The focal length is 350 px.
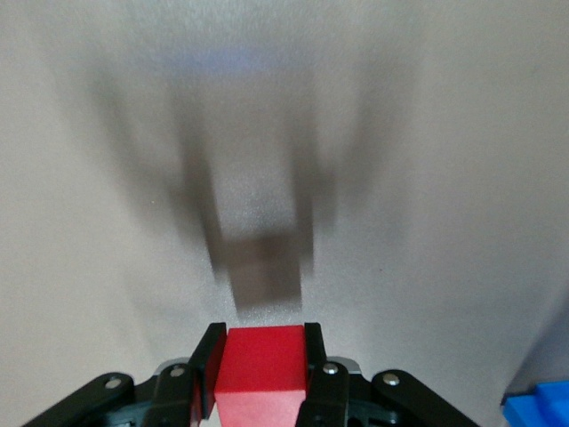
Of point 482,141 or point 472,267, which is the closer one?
point 482,141

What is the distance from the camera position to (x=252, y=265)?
176 millimetres

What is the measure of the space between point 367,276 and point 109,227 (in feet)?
0.433

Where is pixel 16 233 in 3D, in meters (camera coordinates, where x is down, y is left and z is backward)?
(0.009, 0.124, -0.157)

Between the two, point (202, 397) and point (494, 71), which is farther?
point (494, 71)

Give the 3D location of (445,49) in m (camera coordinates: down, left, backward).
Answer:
(-0.068, -0.065, -0.139)

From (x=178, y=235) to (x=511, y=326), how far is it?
208 millimetres

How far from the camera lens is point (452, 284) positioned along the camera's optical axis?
0.637ft

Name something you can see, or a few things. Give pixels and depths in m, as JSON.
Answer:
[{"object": "red cube", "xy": [262, 366], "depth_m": 0.135}]

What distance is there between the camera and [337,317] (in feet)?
0.647

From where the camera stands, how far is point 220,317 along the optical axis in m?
0.189

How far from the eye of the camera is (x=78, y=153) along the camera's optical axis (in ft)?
0.473

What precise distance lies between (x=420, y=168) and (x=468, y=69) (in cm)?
4.5

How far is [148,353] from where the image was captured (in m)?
0.196

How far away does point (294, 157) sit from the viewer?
154mm

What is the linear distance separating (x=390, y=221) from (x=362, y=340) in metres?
0.080

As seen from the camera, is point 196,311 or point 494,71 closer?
point 494,71

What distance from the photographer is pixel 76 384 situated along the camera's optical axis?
0.202 m
